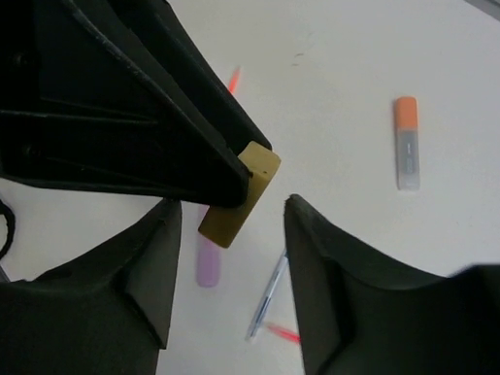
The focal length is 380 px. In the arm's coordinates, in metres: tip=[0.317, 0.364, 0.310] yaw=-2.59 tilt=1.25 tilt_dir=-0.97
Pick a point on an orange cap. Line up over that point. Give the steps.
Orange cap: pixel (406, 113)
Where the gripper would land: (232, 202)
Offset right in the picture ≈ 0.169 m
Offset up in the picture ≈ 0.180 m
Picture right, in the arm's axes = (cos(yaw), sin(yaw)) = (cos(-2.59), sin(-2.59)) = (-0.852, -0.524)
Picture up, in the arm's axes = (-sin(yaw), cos(yaw)) = (0.524, -0.852)
Move = offset right × picture right + offset up × picture up = 0.169 × (-0.852, -0.524) + 0.180 × (0.524, -0.852) = (-0.050, -0.242) m
New position = tip + move = (0.317, 0.364) + (-0.050, -0.242) = (0.267, 0.122) m
Length of the move = √((-0.050)² + (-0.242)²) = 0.247 m
Lined up before the move (within 0.02 m)? 0.247 ≥ 0.02, so no
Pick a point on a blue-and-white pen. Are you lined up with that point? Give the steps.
Blue-and-white pen: pixel (257, 321)
Where the gripper would land: (232, 202)
Offset right in the picture ≈ -0.024 m, after correcting for the viewing angle (in raw pixels, the point is right of the landing spot)
Offset up in the picture ≈ -0.054 m
Picture right, in the arm's axes = (cos(yaw), sin(yaw)) = (cos(-2.59), sin(-2.59)) = (-0.852, -0.524)
Picture up, in the arm's axes = (-sin(yaw), cos(yaw)) = (0.524, -0.852)
Move = offset right × picture right + offset up × picture up = -0.024 × (-0.852, -0.524) + (-0.054) × (0.524, -0.852) = (-0.008, 0.059) m
New position = tip + move = (0.317, 0.364) + (-0.008, 0.059) = (0.309, 0.423) m
Length of the move = √((-0.008)² + 0.059²) = 0.060 m
Lined up (within 0.02 m)? 0.060 ≥ 0.02, so no
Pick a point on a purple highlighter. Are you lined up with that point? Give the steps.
Purple highlighter: pixel (208, 258)
Where the gripper would land: (232, 202)
Offset right in the picture ≈ -0.079 m
Offset up in the picture ≈ 0.015 m, after correcting for the viewing angle (in raw pixels, the point is below the landing spot)
Picture right, in the arm's axes = (cos(yaw), sin(yaw)) = (cos(-2.59), sin(-2.59)) = (-0.852, -0.524)
Picture up, in the arm's axes = (-sin(yaw), cos(yaw)) = (0.524, -0.852)
Move = offset right × picture right + offset up × picture up = -0.079 × (-0.852, -0.524) + 0.015 × (0.524, -0.852) = (0.075, 0.029) m
New position = tip + move = (0.317, 0.364) + (0.075, 0.029) = (0.392, 0.393) m
Length of the move = √(0.075² + 0.029²) = 0.080 m
Lined up (within 0.02 m)? 0.080 ≥ 0.02, so no
